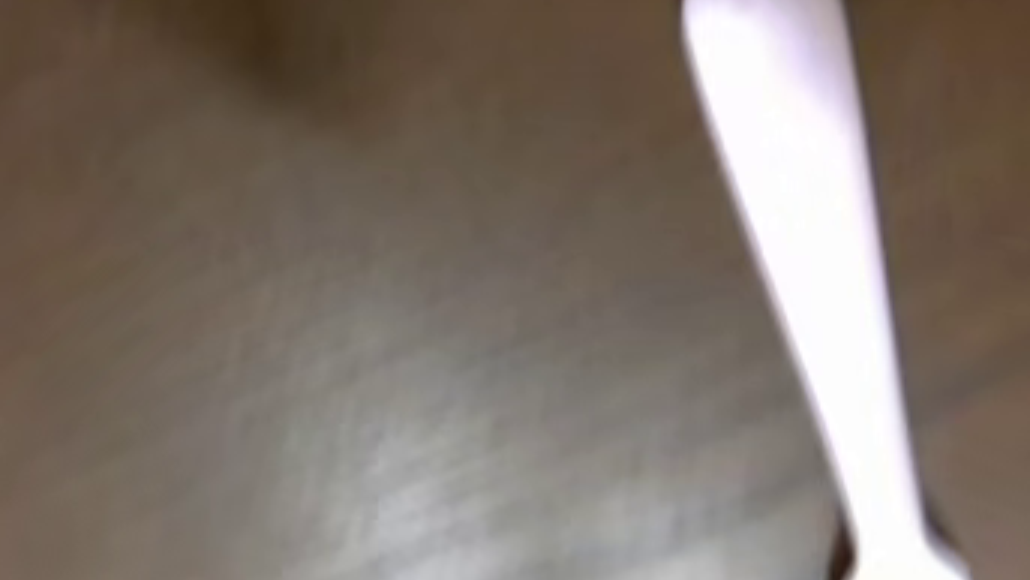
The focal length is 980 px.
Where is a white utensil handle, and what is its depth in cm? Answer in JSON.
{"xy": [767, 40], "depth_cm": 14.1}
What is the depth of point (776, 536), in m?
0.178
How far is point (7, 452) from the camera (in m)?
0.169
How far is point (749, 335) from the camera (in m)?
0.163
